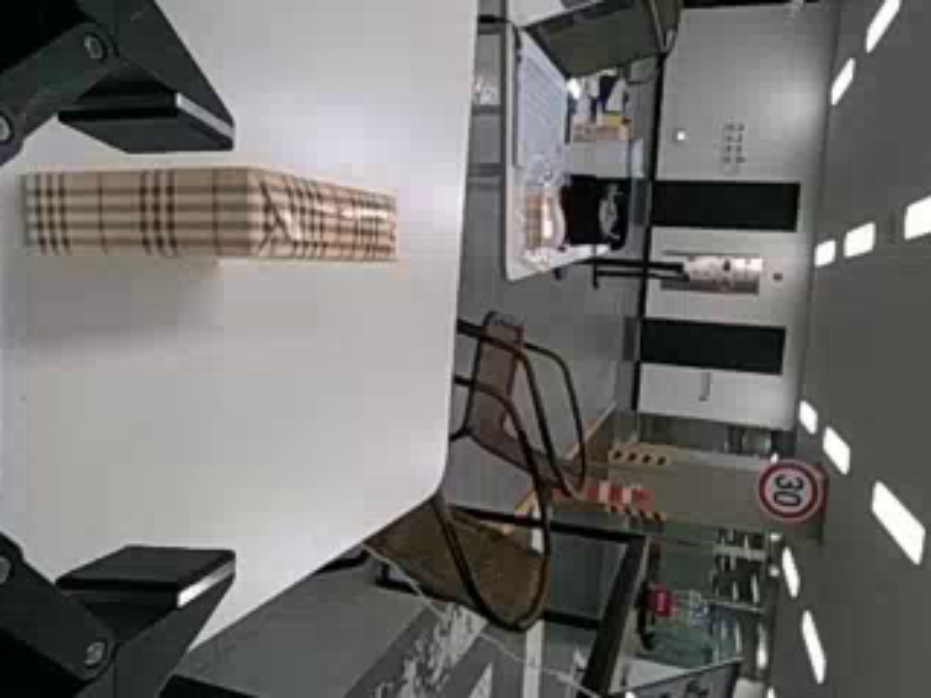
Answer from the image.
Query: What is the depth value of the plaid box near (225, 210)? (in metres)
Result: 0.210 metres.
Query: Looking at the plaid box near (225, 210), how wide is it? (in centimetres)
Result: 2.8 centimetres.
